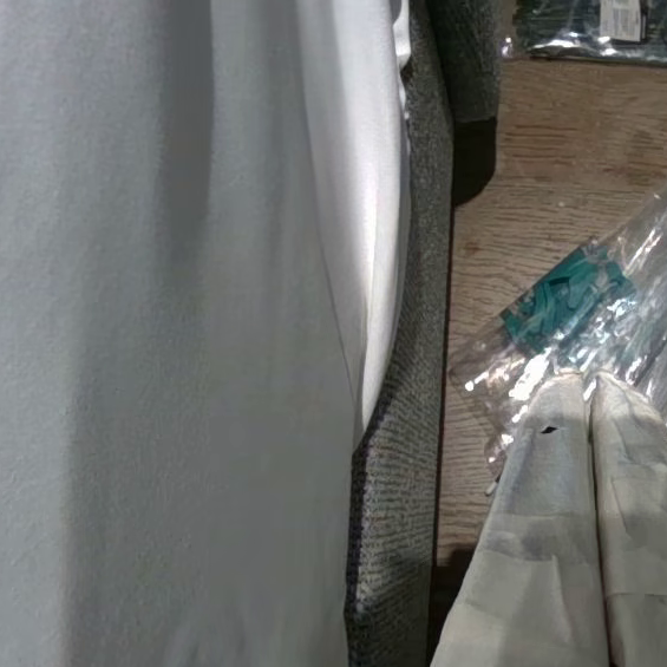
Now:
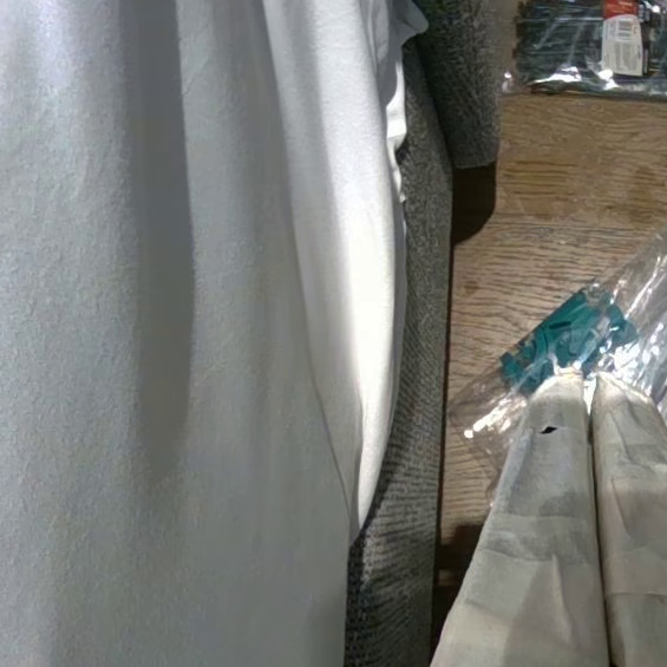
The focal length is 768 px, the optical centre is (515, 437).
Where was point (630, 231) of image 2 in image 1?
[628, 194]
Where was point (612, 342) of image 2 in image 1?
[610, 297]
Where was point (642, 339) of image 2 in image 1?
[640, 293]
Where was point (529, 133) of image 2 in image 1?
[528, 98]
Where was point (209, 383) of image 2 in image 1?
[227, 193]
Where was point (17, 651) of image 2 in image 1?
[47, 370]
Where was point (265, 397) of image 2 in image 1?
[277, 237]
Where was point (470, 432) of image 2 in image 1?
[470, 385]
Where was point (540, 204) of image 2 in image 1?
[539, 167]
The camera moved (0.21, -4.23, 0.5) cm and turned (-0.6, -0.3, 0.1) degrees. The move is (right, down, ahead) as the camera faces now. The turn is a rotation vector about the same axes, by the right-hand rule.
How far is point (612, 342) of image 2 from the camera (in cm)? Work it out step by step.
Match in image 1: (610, 297)
Lens distortion: small
Without the rotation = (610, 297) rotated by (0.6, 0.3, -0.1) degrees = (614, 288)
Shift in y = 288 - 342 = -54 px
Pixels from centre = 288 - 437 = -149 px
Depth = (focal length * move down - pixels from centre * move ahead) / shift = (768 * (-4.23) - (-149) * 0.5) / (-54) = (-3248.64 - (-74.5)) / (-54) = -3174.14 / (-54) = 58.8 cm
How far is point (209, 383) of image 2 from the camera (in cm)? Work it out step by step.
Match in image 1: (227, 193)
Lens distortion: small
Without the rotation = (227, 193) rotated by (0.6, 0.3, -0.1) degrees = (230, 185)
Shift in y = 185 - 383 = -198 px
Pixels from centre = 185 - 437 = -252 px
Depth = (focal length * move down - pixels from centre * move ahead) / shift = (768 * (-4.23) - (-252) * 0.5) / (-198) = (-3248.64 - (-126)) / (-198) = -3122.64 / (-198) = 15.8 cm
